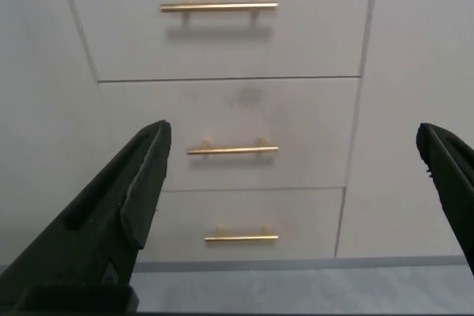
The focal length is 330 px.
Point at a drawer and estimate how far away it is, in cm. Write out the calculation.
Position in the image: (299, 40)
Edge pixels: (79, 20), (365, 20)
Apparent size = 365 - 79 = 286 px
True size: about 40.1 cm
Distance = focal length * true size / apparent size = 330 * 40.1 / 286 = 46.3 cm
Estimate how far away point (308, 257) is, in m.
0.80
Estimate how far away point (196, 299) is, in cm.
73.3
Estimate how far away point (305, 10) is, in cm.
45.7
